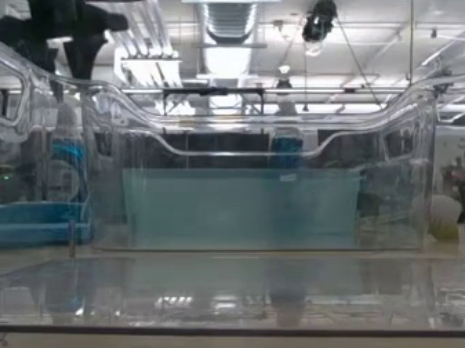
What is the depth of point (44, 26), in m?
0.584
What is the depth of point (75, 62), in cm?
55.3
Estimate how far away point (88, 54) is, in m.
0.575
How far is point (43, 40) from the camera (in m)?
0.594
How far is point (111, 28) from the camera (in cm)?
52.5
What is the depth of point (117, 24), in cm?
53.8
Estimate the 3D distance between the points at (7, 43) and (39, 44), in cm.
3.8
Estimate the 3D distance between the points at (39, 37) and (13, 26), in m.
0.034
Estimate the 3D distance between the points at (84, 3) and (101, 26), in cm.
9.0
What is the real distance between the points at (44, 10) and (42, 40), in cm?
5.8
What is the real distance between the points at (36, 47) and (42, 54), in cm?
1.1
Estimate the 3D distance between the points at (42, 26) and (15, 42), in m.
0.039
